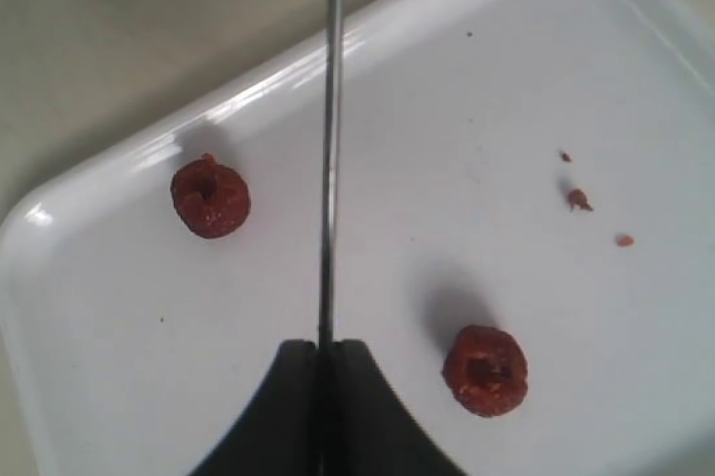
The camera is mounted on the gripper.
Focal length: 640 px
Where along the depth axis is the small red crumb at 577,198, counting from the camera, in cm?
20.3
